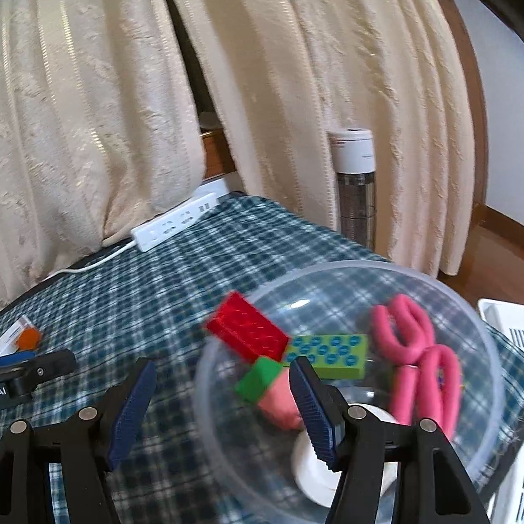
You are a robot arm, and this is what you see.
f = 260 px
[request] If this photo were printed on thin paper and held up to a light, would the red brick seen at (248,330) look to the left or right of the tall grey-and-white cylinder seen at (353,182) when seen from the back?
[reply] right
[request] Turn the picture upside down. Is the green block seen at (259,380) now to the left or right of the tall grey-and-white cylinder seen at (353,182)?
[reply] right
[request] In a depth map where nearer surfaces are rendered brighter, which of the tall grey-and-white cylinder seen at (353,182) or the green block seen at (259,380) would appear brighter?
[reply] the green block
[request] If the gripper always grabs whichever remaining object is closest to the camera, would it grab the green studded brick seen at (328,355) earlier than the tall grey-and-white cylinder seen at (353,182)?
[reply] yes
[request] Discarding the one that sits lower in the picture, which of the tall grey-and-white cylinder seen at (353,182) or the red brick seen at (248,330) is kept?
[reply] the tall grey-and-white cylinder
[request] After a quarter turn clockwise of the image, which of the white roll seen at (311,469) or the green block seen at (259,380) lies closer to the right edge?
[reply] the green block
